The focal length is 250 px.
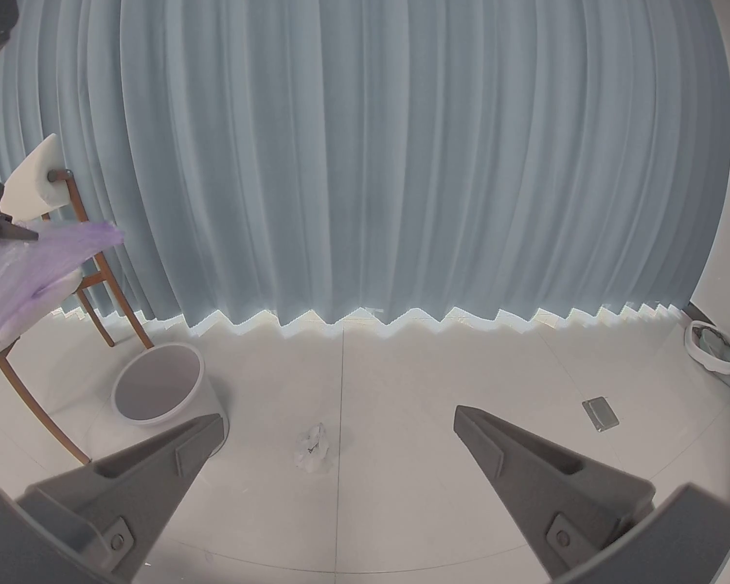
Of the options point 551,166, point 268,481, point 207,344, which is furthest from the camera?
point 207,344

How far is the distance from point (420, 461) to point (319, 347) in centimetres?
46.7

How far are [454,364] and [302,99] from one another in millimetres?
868

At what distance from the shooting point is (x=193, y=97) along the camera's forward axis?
0.474m

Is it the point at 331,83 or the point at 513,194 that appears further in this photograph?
the point at 513,194

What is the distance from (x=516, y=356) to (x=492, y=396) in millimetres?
206

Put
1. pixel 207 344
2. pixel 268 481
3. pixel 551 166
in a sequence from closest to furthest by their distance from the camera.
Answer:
pixel 268 481 < pixel 551 166 < pixel 207 344

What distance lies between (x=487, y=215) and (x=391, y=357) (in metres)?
0.535

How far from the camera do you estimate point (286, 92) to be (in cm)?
53.2

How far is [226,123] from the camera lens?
0.575 meters

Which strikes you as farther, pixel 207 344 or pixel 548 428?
pixel 207 344

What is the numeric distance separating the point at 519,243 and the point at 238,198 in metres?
0.926

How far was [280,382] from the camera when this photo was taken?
2.280 feet

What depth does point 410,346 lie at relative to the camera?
0.828m

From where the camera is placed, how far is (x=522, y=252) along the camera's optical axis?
31.37 inches

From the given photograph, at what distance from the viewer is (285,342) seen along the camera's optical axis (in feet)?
2.749

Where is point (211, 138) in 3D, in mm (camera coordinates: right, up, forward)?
(-426, 438, 567)

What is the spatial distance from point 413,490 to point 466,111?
916 mm

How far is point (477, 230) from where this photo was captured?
76.0 cm

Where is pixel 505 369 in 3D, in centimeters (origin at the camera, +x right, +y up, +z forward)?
(45.2, -24.4, 73.9)

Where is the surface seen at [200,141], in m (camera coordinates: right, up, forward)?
(-0.448, 0.422, 0.545)

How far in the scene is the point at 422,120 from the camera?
0.562 meters
